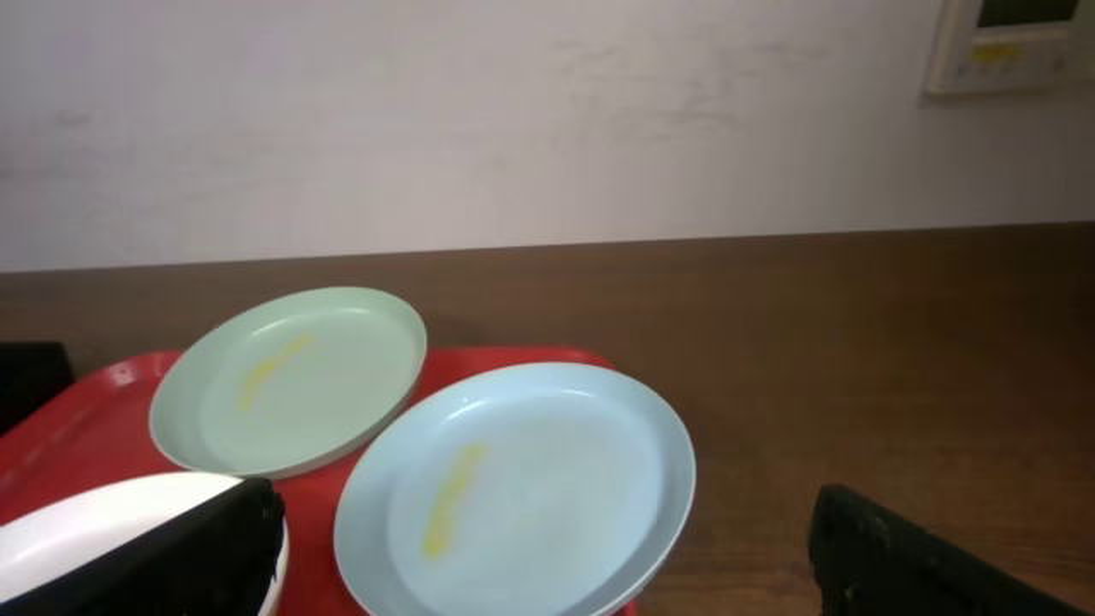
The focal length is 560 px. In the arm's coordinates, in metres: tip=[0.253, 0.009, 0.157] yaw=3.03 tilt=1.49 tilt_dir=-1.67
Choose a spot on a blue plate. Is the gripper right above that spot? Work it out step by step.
Blue plate: at (515, 490)
Spot straight below the gripper: below the picture
Gap right in the picture ≈ -0.029 m
Gap up in the picture ≈ 0.154 m
Picture right, in the arm's axes = (cos(yaw), sin(yaw)) = (cos(3.03), sin(3.03)) = (-0.994, 0.111)
Picture up, in the arm's axes = (-sin(yaw), cos(yaw)) = (-0.111, -0.994)
Move = gap right × picture right + gap up × picture up = -0.029 × (-0.994, 0.111) + 0.154 × (-0.111, -0.994) = (0.012, -0.156) m
Goal = tip + move = (0.253, 0.009) + (0.012, -0.156) = (0.265, -0.147) m
Length of the move = √(0.012² + (-0.156)²) = 0.156 m
Lined up (within 0.02 m)? 0.156 ≥ 0.02, so no
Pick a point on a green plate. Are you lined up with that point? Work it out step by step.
Green plate: at (288, 380)
Spot straight below the gripper: below the picture
Gap right in the picture ≈ -0.205 m
Gap up in the picture ≈ 0.266 m
Picture right, in the arm's axes = (cos(yaw), sin(yaw)) = (cos(3.03), sin(3.03)) = (-0.994, 0.111)
Picture up, in the arm's axes = (-sin(yaw), cos(yaw)) = (-0.111, -0.994)
Move = gap right × picture right + gap up × picture up = -0.205 × (-0.994, 0.111) + 0.266 × (-0.111, -0.994) = (0.174, -0.287) m
Goal = tip + move = (0.253, 0.009) + (0.174, -0.287) = (0.427, -0.278) m
Length of the move = √(0.174² + (-0.287)²) = 0.336 m
Lined up (within 0.02 m)? 0.336 ≥ 0.02, so no
